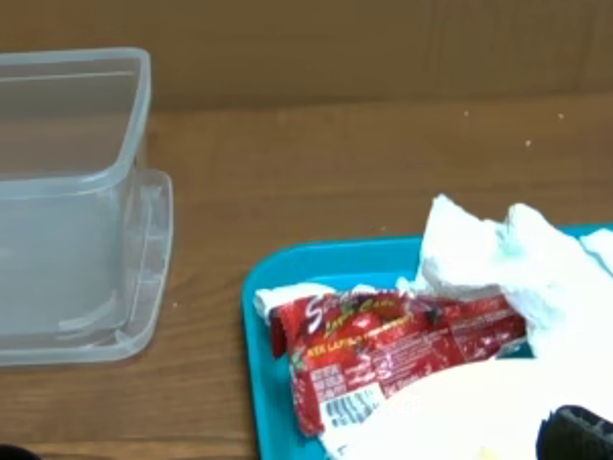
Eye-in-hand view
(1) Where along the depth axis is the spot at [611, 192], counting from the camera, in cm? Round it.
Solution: 49 cm
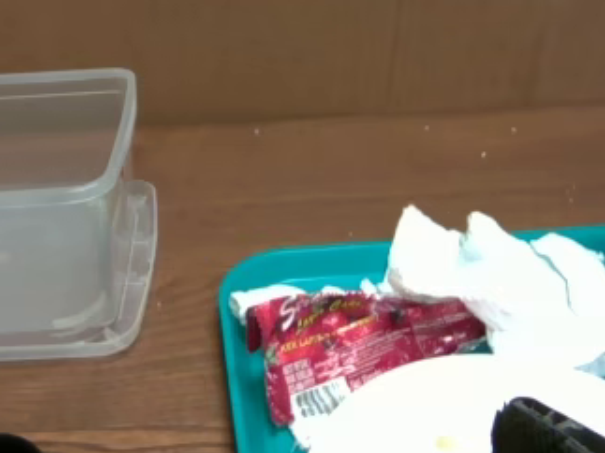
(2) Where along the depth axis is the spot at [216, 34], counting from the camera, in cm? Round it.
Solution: 57 cm
